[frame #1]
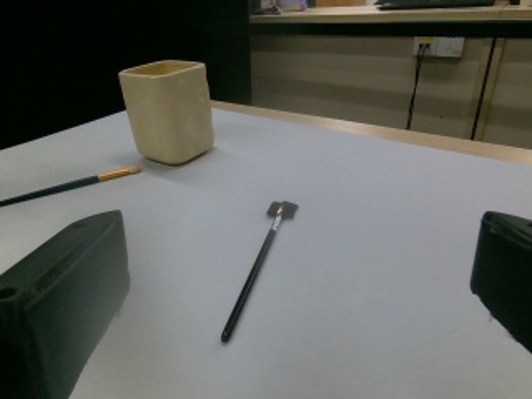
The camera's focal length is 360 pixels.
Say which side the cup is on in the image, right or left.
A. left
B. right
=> A
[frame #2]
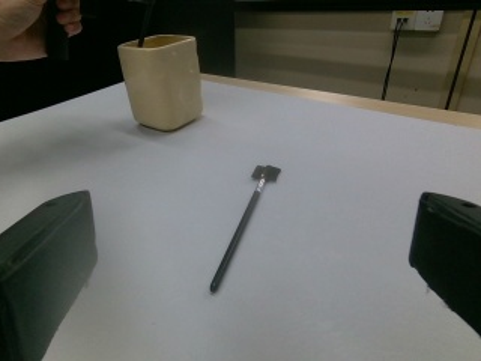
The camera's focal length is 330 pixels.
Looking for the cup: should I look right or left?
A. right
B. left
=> B
